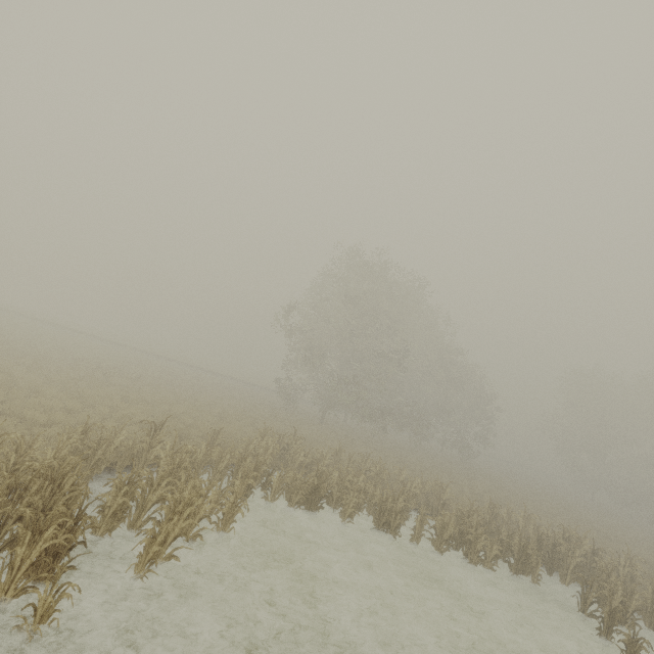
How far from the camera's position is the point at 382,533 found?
13250 millimetres

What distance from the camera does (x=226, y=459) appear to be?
1152 cm

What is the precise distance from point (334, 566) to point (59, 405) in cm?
1197

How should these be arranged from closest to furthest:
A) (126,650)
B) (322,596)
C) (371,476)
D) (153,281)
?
(126,650) → (322,596) → (371,476) → (153,281)

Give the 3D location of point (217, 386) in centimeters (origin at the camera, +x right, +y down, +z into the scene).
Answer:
(-1087, 591, 3234)

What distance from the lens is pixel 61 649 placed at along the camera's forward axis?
16.7ft

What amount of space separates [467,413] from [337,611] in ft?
110

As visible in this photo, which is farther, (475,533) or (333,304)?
(333,304)

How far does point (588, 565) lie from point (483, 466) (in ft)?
94.5

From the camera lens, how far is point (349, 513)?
13.0 metres

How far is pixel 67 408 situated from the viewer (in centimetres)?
1345

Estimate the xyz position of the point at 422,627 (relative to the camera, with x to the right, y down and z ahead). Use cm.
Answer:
(254, 799, 868)

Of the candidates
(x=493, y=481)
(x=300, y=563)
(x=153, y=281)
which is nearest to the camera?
(x=300, y=563)

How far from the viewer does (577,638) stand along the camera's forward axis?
412 inches

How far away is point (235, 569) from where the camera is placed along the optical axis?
8.40 meters

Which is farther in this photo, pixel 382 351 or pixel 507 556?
pixel 382 351

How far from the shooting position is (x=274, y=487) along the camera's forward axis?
11906mm

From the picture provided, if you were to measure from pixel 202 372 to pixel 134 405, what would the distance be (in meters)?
24.7

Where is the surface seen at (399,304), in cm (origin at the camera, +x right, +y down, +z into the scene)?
(728, -232, 3303)

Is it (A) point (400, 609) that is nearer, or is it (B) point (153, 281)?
(A) point (400, 609)
